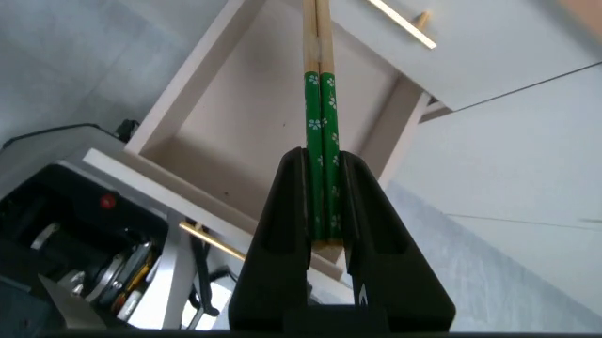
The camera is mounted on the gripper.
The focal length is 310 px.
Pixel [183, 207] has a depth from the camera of 39 centimeters.
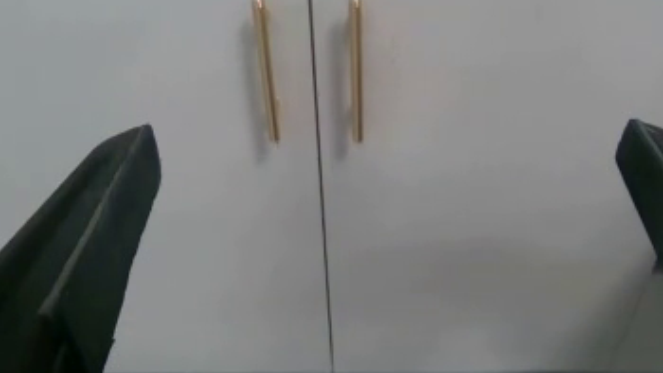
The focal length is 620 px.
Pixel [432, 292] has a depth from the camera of 81 centimeters.
